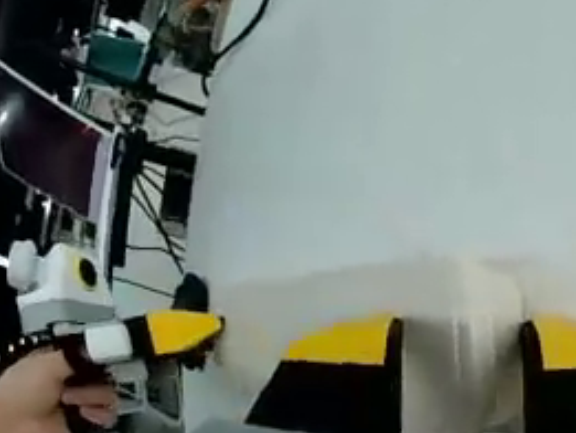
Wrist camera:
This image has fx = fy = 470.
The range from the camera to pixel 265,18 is 49.0 cm.
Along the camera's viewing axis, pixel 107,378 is 28.7 cm out.
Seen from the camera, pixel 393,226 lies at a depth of 20.2 cm.
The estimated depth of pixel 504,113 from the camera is 14.8 cm.
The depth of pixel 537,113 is 13.4 cm.
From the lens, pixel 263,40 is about 46.8 cm away.
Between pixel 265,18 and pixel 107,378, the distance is 39.5 cm.
